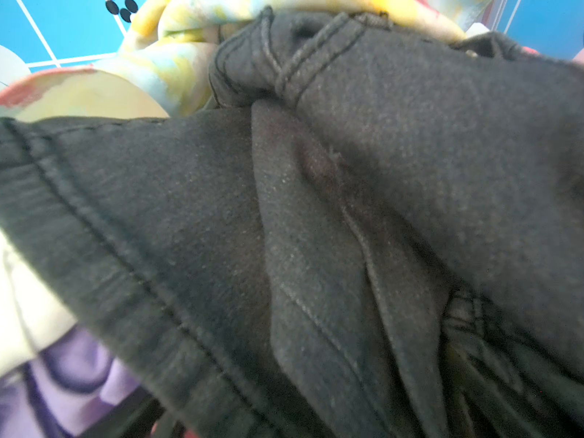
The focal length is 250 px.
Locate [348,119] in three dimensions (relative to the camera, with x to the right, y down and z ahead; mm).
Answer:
(15, -24, 60)

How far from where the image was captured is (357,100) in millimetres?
59

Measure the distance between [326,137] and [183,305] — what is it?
5.4cm

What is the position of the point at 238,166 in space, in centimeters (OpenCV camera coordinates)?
(-1.7, -1.6, 8.3)

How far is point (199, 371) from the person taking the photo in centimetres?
6.1

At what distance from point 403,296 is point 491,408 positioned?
0.108 ft

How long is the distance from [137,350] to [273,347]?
0.030 m

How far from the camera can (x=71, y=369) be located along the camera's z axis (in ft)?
0.255

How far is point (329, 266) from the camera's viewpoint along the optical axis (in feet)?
0.223

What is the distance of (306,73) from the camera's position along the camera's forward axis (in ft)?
0.209

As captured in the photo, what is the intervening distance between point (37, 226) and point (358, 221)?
3.00 inches

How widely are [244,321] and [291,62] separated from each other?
6.4 centimetres

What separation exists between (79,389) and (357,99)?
108 mm

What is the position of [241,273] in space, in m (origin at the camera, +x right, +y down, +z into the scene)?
(-0.013, 0.014, 0.069)

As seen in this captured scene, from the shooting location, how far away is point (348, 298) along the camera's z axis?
0.068 m

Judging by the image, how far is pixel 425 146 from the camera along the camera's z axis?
53 mm

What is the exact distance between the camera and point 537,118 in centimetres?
4.9

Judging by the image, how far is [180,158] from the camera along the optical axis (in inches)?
3.09
